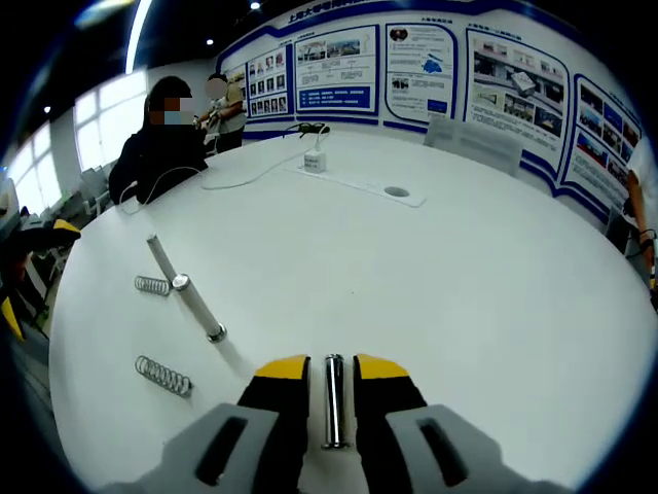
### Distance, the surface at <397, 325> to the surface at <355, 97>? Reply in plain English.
A string stretched from the surface at <397, 325> to the surface at <355, 97> would measure 2404 mm.

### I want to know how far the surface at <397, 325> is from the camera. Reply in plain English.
Seen from the camera, the surface at <397, 325> lies at a depth of 146 mm.

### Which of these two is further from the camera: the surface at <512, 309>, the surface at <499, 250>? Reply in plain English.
Seen from the camera, of the surface at <512, 309> and the surface at <499, 250> the further one is the surface at <499, 250>.

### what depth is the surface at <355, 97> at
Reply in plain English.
Seen from the camera, the surface at <355, 97> lies at a depth of 1830 mm.

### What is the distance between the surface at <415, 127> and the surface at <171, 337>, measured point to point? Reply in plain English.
The segment joining the surface at <415, 127> and the surface at <171, 337> has a length of 2183 mm.

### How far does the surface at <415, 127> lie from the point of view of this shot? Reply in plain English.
The surface at <415, 127> sits 1663 mm from the camera.

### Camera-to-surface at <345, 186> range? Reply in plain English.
The camera sees the surface at <345, 186> at a depth of 347 mm.

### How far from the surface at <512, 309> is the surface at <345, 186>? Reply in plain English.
The real-world distance between the surface at <345, 186> and the surface at <512, 309> is approximately 298 mm.

